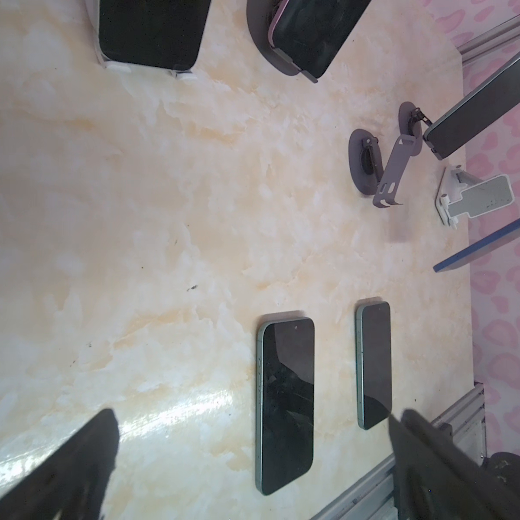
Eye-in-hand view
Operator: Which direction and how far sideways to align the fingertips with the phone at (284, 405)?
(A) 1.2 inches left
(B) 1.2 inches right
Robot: (B)
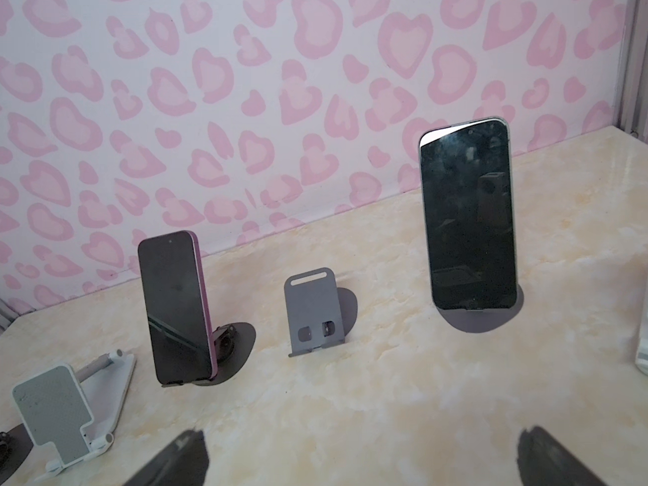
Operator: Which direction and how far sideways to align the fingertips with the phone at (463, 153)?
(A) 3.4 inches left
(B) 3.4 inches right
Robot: (B)
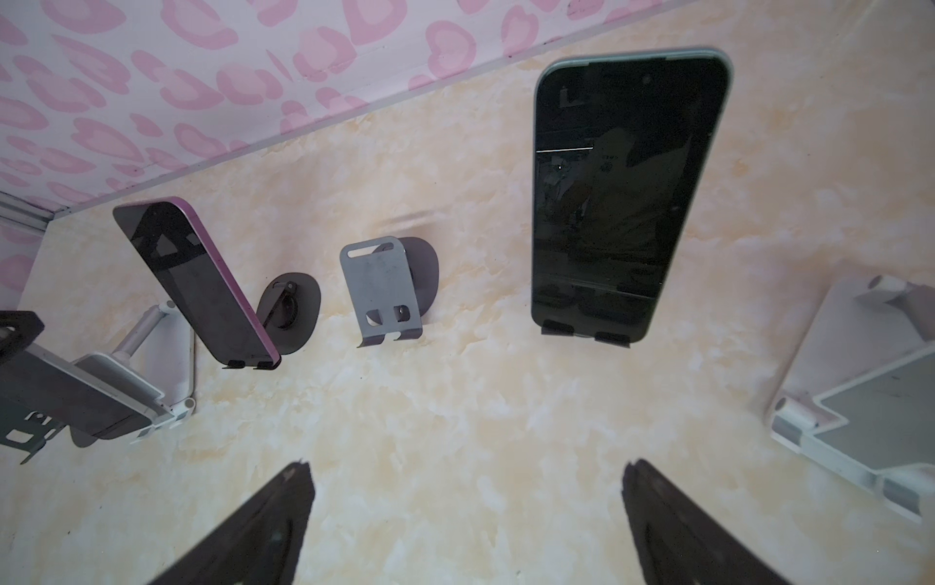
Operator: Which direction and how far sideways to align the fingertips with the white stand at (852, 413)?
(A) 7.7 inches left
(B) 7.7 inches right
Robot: (B)
